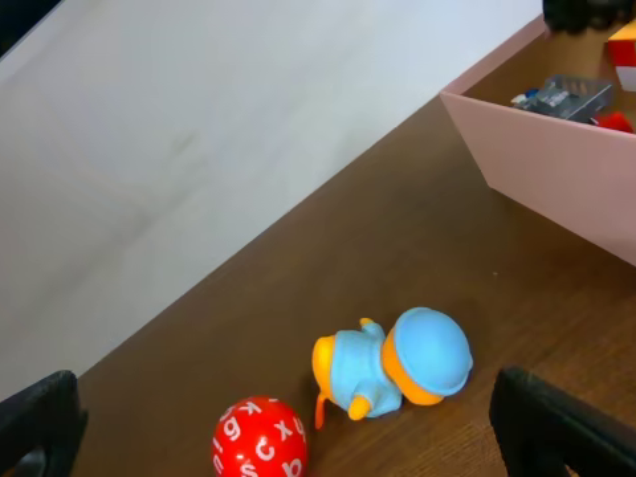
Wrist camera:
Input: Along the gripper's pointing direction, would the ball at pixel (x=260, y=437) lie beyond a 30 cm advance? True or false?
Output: False.
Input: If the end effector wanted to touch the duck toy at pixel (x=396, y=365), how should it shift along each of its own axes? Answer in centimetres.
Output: Right by 6.4 cm, then down by 11.1 cm, then forward by 13.0 cm.
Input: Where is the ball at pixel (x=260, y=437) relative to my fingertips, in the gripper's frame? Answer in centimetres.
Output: Left by 1.9 cm, then down by 15.4 cm, then forward by 11.3 cm.
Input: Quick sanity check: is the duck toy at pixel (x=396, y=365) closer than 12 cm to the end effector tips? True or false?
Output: False.
